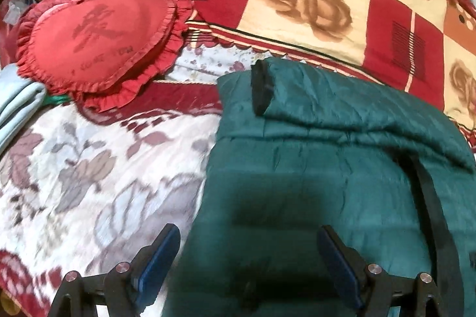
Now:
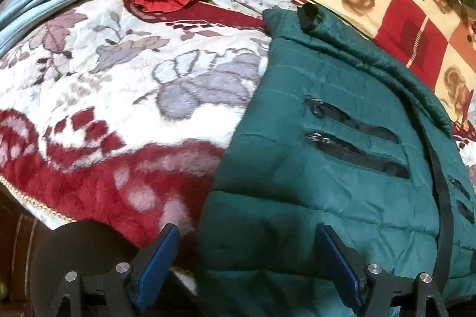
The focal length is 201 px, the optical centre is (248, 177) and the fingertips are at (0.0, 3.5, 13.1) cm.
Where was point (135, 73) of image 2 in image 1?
[83, 227]
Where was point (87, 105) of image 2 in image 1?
[56, 263]
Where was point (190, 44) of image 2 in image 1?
[130, 171]
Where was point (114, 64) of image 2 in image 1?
[69, 208]
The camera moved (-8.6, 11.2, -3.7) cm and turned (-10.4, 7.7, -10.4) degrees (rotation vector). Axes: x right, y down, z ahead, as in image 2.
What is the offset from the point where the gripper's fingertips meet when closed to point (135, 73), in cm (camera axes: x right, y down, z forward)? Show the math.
Match in image 1: (83, 227)
Lens distortion: too large to triangulate
Estimated depth ≈ 18.2 cm
Right of the camera ≈ -12.9 cm
Down from the camera ≈ -12.0 cm
Offset = (right, down, depth) - fingertips = (-12.9, -12.0, 18.2) - (0.0, 3.5, 13.1) = (-12.9, -15.5, 5.1) cm
Would the fingertips close on that exact spot? no
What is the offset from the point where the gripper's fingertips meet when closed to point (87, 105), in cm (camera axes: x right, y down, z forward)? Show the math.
Match in image 1: (56, 263)
Lens distortion: too large to triangulate
Estimated depth ≈ 15.3 cm
Right of the camera ≈ -17.1 cm
Down from the camera ≈ -7.7 cm
Offset = (right, down, depth) - fingertips = (-17.1, -7.7, 15.3) - (0.0, 3.5, 13.1) = (-17.1, -11.2, 2.2) cm
Would the fingertips close on that exact spot? no
